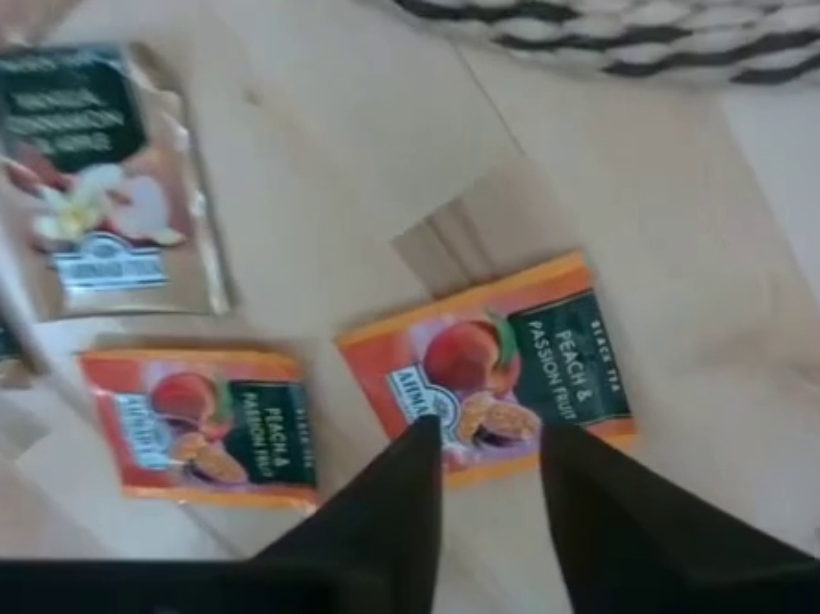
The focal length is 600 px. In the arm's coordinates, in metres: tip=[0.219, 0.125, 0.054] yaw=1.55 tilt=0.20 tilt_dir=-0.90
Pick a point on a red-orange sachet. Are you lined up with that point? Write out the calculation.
Red-orange sachet: at (487, 374)
Where the gripper would land: (511, 290)
Gap right in the picture ≈ -0.006 m
Gap up in the picture ≈ -0.028 m
Picture right, in the arm's axes = (cos(yaw), sin(yaw)) = (cos(1.55), sin(1.55)) = (0.021, 1.000)
Picture up, in the arm's axes = (-sin(yaw), cos(yaw)) = (-1.000, 0.021)
Move = gap right × picture right + gap up × picture up = -0.006 × (0.021, 1.000) + (-0.028) × (-1.000, 0.021) = (0.028, -0.007) m
Target = tip + move = (0.219, 0.125) + (0.028, -0.007) = (0.247, 0.118) m
Distance to move = √(0.028² + (-0.007)²) = 0.029 m
Lined up (within 0.02 m)? 0.029 ≥ 0.02, so no
